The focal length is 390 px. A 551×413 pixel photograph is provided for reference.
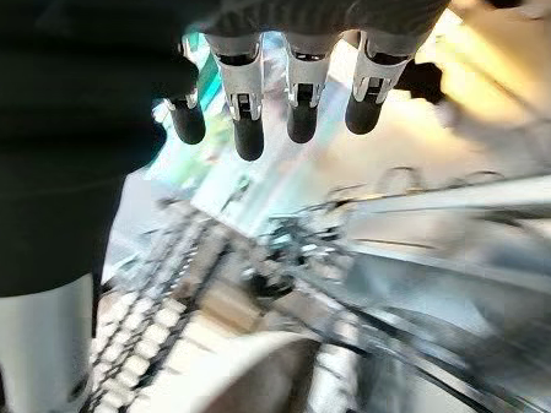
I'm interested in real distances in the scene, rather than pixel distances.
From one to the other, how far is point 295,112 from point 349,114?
0.024 metres

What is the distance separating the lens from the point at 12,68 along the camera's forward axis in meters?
0.047

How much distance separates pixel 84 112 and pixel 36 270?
0.121 feet

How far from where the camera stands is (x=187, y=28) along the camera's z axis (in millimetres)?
62

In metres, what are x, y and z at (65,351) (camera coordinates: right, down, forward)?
(-0.061, 0.042, 0.106)

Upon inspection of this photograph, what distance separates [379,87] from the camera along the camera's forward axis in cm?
14.6

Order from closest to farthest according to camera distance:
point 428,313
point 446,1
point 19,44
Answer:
point 19,44
point 446,1
point 428,313

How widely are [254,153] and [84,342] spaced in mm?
119

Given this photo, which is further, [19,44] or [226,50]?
[226,50]

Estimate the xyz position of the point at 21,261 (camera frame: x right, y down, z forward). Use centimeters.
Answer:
(-4.8, 1.0, 7.0)

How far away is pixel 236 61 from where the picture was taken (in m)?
0.137

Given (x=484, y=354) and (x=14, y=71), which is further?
(x=484, y=354)

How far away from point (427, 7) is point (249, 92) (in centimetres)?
8.1

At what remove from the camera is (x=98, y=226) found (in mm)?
76

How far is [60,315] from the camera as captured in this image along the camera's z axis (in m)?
0.091

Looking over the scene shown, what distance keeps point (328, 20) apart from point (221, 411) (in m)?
0.164

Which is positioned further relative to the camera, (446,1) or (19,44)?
(446,1)

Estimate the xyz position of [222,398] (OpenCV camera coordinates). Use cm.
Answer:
(-2.4, 8.9, 17.2)

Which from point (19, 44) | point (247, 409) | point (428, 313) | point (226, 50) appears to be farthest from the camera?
point (428, 313)

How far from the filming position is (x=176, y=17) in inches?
2.27

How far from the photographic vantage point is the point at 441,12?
3.60 inches

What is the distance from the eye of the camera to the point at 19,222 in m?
0.064
